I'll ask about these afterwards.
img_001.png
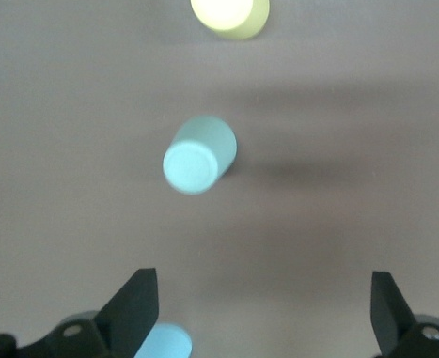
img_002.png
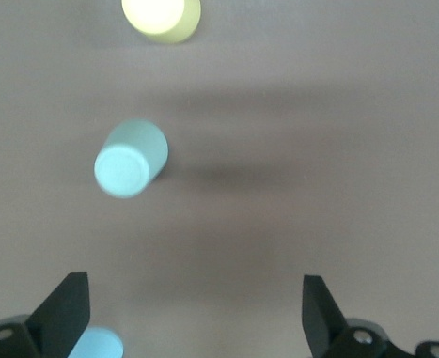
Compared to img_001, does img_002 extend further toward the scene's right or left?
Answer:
Right
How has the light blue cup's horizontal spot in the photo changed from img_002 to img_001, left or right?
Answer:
Right
